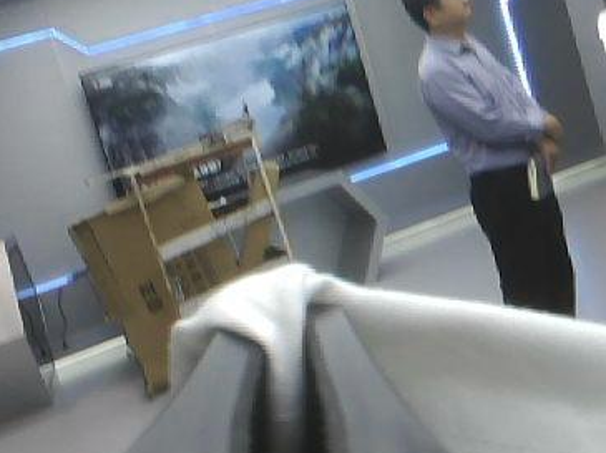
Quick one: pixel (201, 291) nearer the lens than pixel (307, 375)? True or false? False
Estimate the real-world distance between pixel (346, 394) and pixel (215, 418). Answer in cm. About 1.5 cm
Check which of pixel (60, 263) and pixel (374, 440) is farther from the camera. Pixel (60, 263)
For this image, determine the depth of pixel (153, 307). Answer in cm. About 444.3 cm
